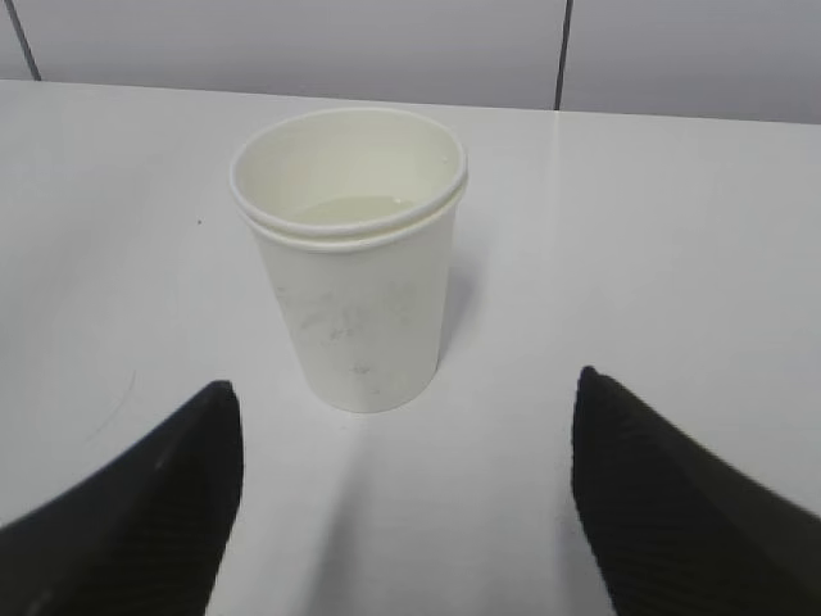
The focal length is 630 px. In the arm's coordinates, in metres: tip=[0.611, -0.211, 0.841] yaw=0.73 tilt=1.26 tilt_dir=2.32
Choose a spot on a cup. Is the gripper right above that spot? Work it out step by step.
Cup: pixel (353, 295)
Spot straight below the gripper: (415, 599)
Error right in the picture ≈ -0.015 m
Error up in the picture ≈ 0.059 m
Picture right, in the arm's axes = (cos(yaw), sin(yaw)) = (cos(0.73), sin(0.73)) = (0.745, 0.667)
Picture up, in the arm's axes = (-sin(yaw), cos(yaw)) = (-0.667, 0.745)
Move = error right * picture right + error up * picture up = -0.015 * (0.745, 0.667) + 0.059 * (-0.667, 0.745) = (-0.051, 0.034) m
New position = tip + move = (0.611, -0.211) + (-0.051, 0.034) = (0.560, -0.177) m
Length of the move = sqrt((-0.051)^2 + 0.034^2) = 0.061 m
Lined up (within 0.02 m)? 0.061 >= 0.02, so no
